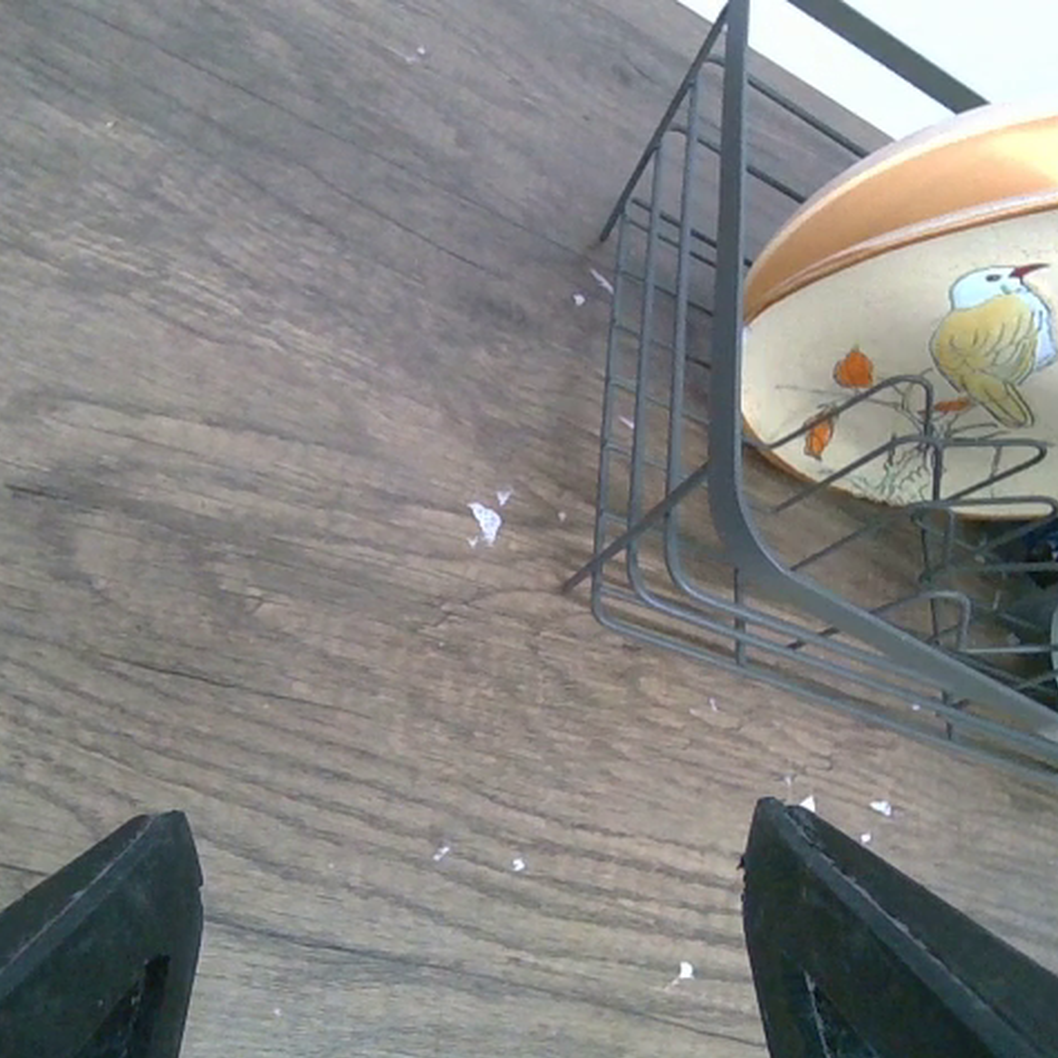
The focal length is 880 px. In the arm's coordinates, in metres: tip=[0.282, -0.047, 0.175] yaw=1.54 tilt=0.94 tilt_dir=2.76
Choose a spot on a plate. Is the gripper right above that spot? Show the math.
Plate: at (1025, 306)
Where the gripper would land: (213, 911)
Offset right in the image ≈ 0.209 m
Offset up in the image ≈ 0.172 m
Image right, in the arm's axes = (cos(yaw), sin(yaw)) = (cos(1.54), sin(1.54)) = (0.031, 1.000)
Image up, in the arm's axes = (-sin(yaw), cos(yaw)) = (-1.000, 0.031)
Move = offset right × image right + offset up × image up = 0.209 × (0.031, 1.000) + 0.172 × (-1.000, 0.031) = (-0.166, 0.214) m
New position = tip + move = (0.282, -0.047) + (-0.166, 0.214) = (0.116, 0.167) m
Length of the move = √((-0.166)² + 0.214²) = 0.271 m
Lined up (within 0.02 m)? 0.271 ≥ 0.02, so no
